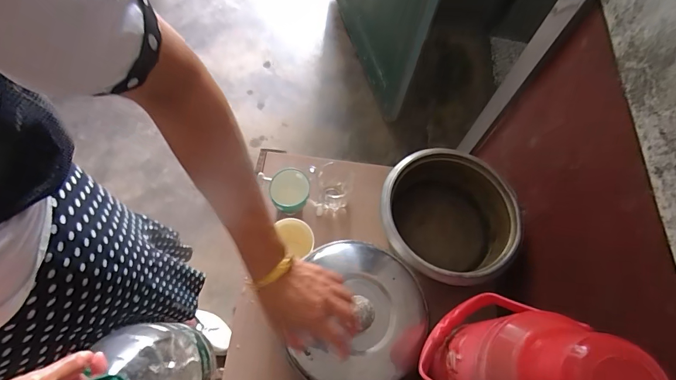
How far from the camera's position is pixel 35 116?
353mm

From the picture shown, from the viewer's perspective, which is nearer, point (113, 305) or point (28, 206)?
point (28, 206)

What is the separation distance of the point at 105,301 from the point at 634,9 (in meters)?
0.815

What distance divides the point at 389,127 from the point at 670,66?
1.135m

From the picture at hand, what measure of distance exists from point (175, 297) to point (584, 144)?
0.801 m

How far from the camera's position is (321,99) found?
158.2 centimetres

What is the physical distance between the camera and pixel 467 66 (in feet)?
5.685

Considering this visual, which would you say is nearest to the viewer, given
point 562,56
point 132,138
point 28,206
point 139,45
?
point 139,45

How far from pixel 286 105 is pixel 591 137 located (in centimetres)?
122.2

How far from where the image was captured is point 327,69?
5.461ft

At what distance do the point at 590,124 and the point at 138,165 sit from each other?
1348 millimetres

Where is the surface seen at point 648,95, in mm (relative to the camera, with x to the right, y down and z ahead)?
(370, -113, 466)

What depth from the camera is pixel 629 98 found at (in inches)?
19.45

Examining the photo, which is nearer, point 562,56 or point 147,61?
point 147,61

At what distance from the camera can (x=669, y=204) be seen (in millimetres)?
422

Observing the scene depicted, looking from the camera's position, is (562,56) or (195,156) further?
(562,56)

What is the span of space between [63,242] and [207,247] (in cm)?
91.4

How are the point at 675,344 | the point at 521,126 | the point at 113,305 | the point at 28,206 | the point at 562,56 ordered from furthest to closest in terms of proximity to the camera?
1. the point at 521,126
2. the point at 562,56
3. the point at 113,305
4. the point at 675,344
5. the point at 28,206

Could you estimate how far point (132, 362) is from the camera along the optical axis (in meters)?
0.487

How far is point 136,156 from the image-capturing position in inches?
53.98

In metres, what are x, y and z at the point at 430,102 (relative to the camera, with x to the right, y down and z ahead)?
(0.363, -0.344, 1.523)

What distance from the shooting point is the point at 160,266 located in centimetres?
73.3

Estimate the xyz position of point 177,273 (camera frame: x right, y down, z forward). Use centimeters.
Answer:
(-34.2, 17.6, 82.2)
